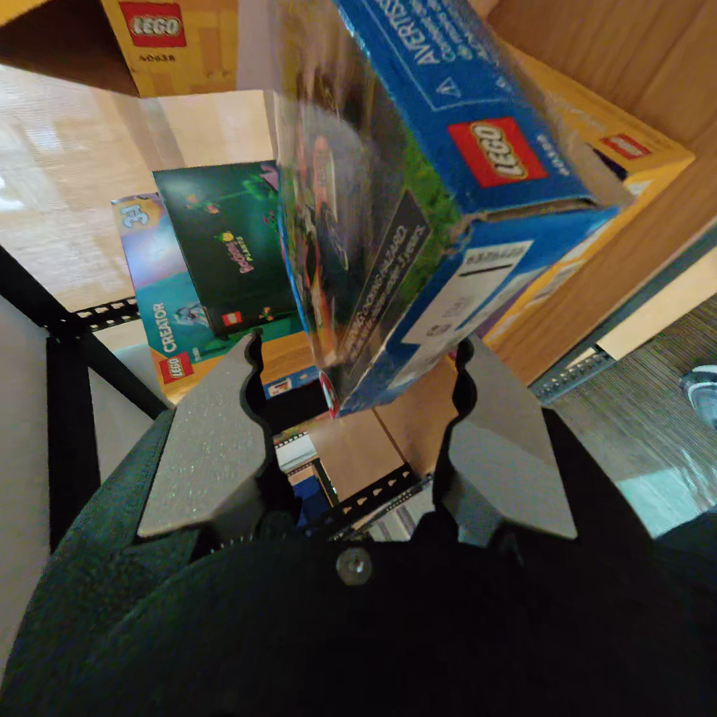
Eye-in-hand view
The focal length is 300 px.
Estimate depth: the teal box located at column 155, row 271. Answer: It's about 0.323m away.
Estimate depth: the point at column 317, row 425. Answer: It's about 1.336m away.
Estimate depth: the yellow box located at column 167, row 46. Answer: It's about 0.186m away.
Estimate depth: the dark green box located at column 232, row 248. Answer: It's about 0.279m away.
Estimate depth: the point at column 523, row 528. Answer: It's about 0.059m away.
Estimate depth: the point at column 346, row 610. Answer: It's about 0.045m away.
